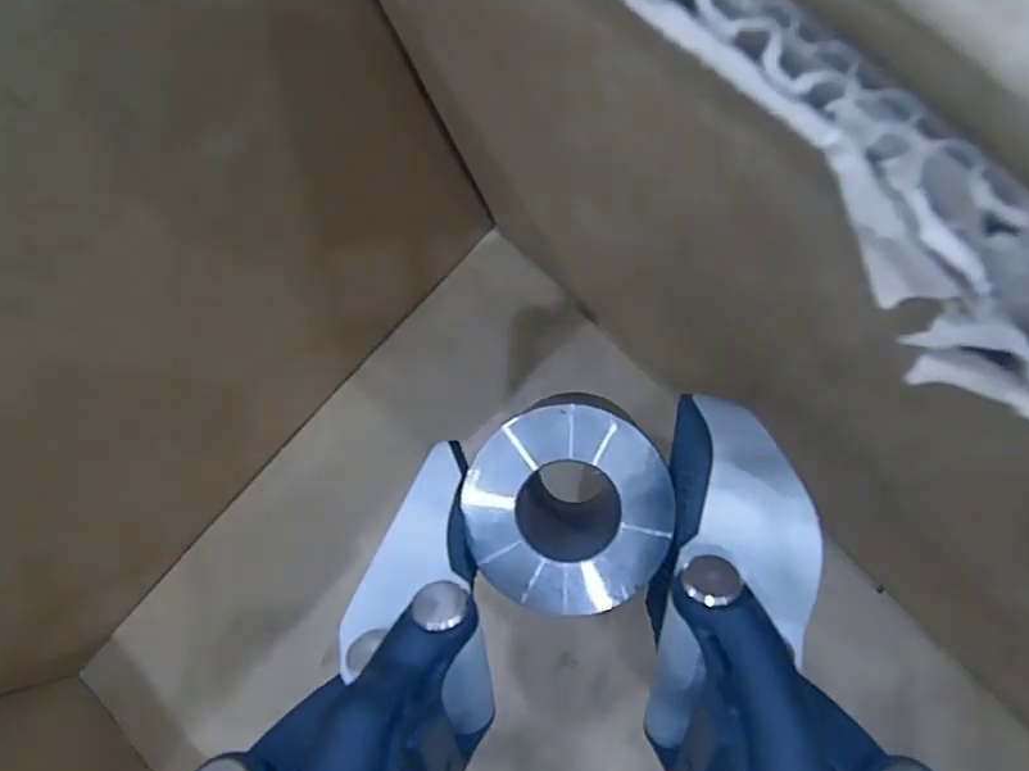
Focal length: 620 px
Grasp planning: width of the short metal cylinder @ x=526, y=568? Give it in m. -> The short metal cylinder @ x=526, y=568: about 0.037 metres.
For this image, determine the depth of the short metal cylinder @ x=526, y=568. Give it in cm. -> The camera is 10.8 centimetres from the short metal cylinder @ x=526, y=568.
